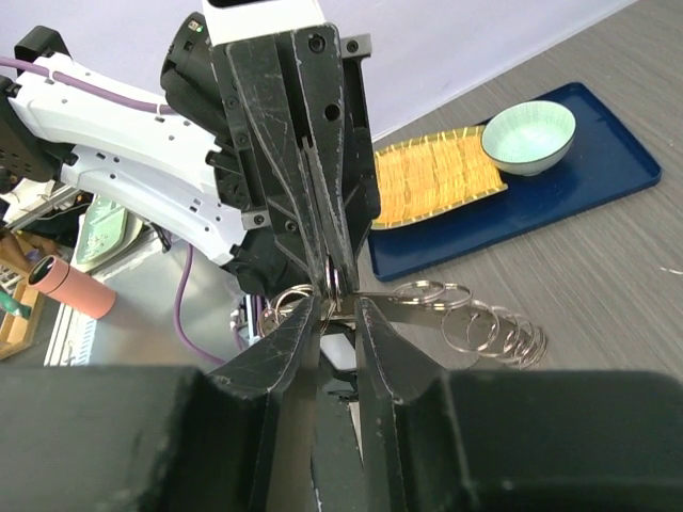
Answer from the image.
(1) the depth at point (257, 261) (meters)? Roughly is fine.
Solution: 0.50m
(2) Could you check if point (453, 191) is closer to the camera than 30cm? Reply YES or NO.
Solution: NO
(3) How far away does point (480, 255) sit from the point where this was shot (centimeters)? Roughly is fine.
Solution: 52cm
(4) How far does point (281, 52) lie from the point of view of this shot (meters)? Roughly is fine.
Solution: 0.19m
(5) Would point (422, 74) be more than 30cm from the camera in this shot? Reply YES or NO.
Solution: YES
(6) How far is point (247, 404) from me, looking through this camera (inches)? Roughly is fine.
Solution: 2in
